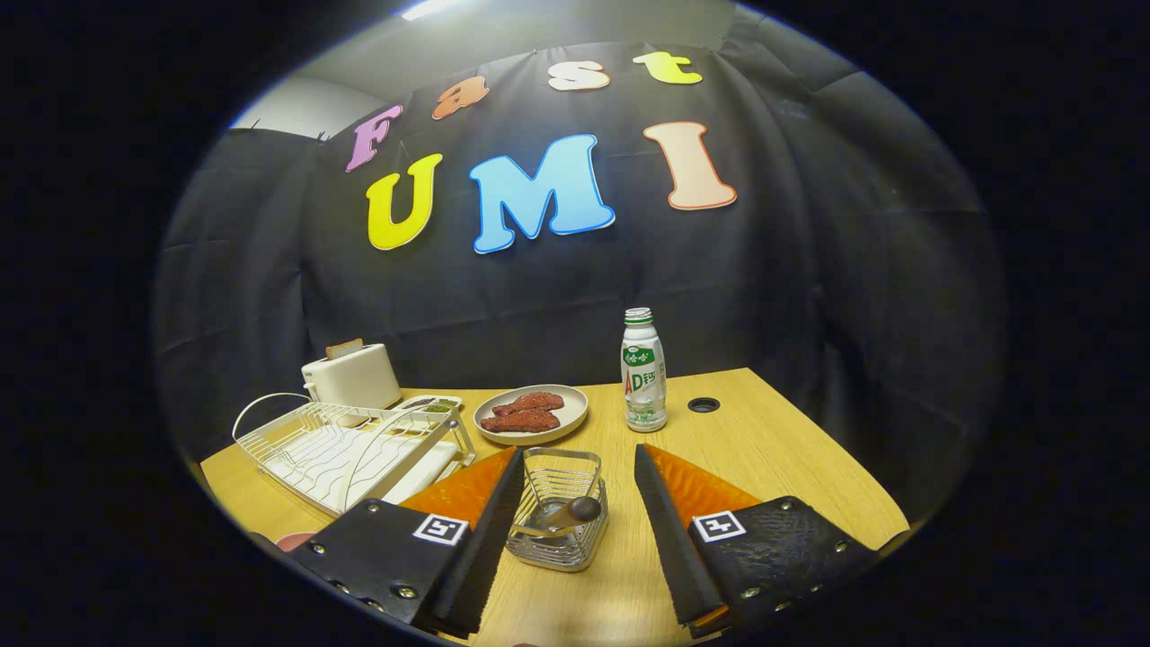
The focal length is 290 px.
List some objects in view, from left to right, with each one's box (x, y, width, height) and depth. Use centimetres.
1. white toaster: [302, 343, 100, 84], 49.7 cm
2. yellow letter U: [366, 154, 77, 96], 66.9 cm
3. blue letter M: [469, 134, 146, 120], 57.8 cm
4. white plate: [473, 385, 115, 61], 47.7 cm
5. reddish brown sausage: [480, 409, 80, 24], 44.1 cm
6. reddish brown sausage: [492, 392, 72, 24], 50.5 cm
7. white green bottle: [621, 307, 46, 125], 36.6 cm

